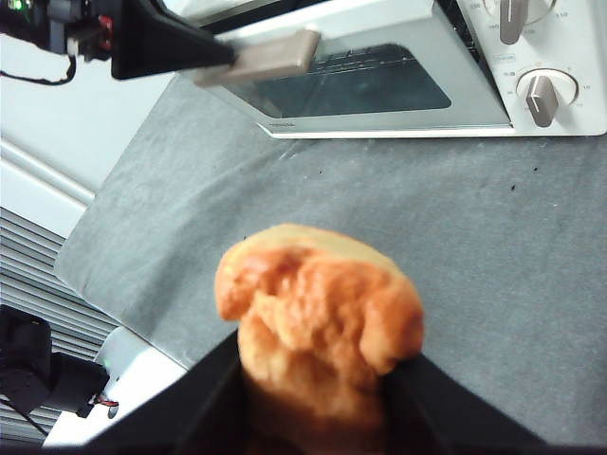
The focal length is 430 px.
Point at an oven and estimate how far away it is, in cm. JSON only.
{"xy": [360, 23], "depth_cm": 28.6}
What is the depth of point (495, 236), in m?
0.335
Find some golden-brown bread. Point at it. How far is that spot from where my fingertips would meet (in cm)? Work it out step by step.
Where the fingertips would meet: pixel (314, 328), depth ≈ 12.3 cm
Golden-brown bread: pixel (318, 314), depth ≈ 8.2 cm
Forward = object depth - fingertip depth = 8.2 - 12.3 = -4.1 cm
Right of the fingertips ≈ 0.0 cm
Down from the fingertips ≈ -1.3 cm
Total distance = √(forward² + right² + down²) = √((-4.1)² + 0.0² + (-1.3)²) = 4.3 cm
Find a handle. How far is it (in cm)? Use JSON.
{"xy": [270, 57], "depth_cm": 31.7}
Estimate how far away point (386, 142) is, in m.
0.453
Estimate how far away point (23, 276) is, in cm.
143.1
